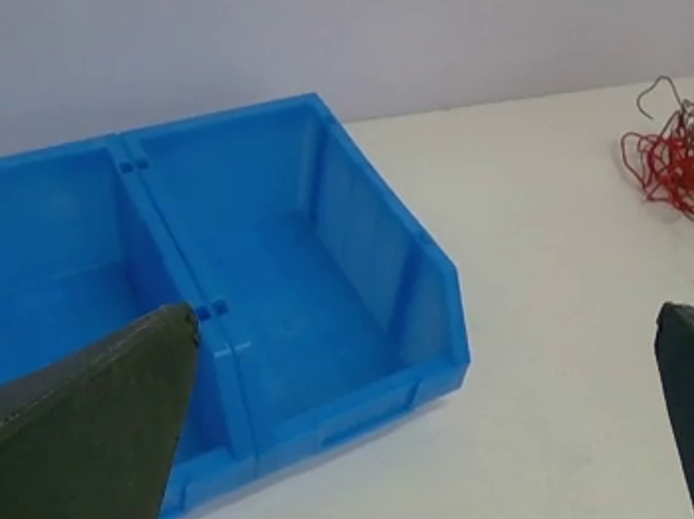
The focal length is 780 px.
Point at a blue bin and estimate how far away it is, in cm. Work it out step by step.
Position in the image: (330, 290)
Opposite edges: (247, 110), (380, 424)
Span in the image = √((380 - 247)² + (424 - 110)²) = 341 px
Real span ≈ 24.6 cm
Distance = focal length · real span / span in the image = 780 · 24.6 / 341 = 56.3 cm
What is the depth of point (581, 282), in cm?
66.7
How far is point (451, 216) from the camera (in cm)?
69.7
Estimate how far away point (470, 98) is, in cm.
82.5
